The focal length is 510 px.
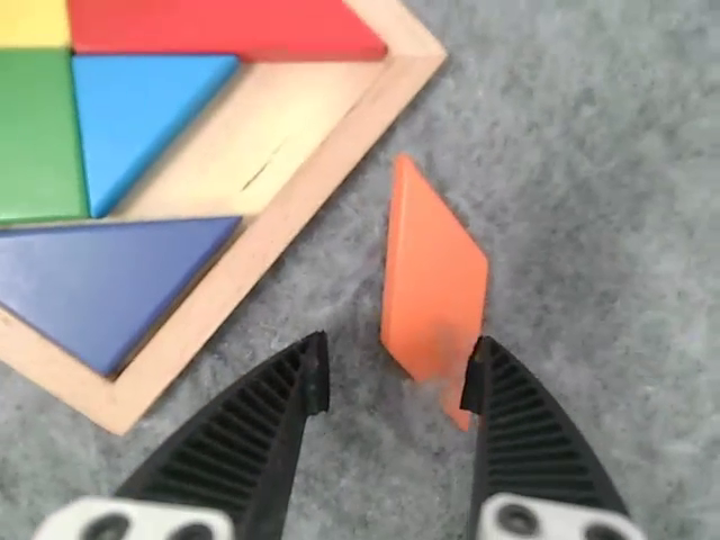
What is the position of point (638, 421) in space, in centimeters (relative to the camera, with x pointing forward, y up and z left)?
(15.6, -4.6, -8.2)

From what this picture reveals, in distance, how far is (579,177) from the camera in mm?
146

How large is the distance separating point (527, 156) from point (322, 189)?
59 mm

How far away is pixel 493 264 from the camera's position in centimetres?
14.3

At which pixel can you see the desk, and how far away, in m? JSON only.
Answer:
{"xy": [608, 169], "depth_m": 0.147}

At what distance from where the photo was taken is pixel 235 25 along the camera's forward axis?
116 mm

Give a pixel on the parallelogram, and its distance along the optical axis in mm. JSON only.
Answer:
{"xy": [433, 271], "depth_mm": 135}

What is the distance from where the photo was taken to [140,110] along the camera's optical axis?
0.374 feet

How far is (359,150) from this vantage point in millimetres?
126

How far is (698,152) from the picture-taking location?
152 millimetres

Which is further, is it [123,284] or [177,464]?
[123,284]

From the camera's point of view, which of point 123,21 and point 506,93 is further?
point 506,93

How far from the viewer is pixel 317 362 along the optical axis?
0.117 meters

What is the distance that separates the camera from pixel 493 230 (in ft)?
0.465

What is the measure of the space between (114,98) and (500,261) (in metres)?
0.104

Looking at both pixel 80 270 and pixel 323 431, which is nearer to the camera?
pixel 80 270

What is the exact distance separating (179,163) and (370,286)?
5.7cm

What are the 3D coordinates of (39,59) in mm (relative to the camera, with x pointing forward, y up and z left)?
(109, 45, 71)

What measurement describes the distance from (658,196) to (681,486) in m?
0.092
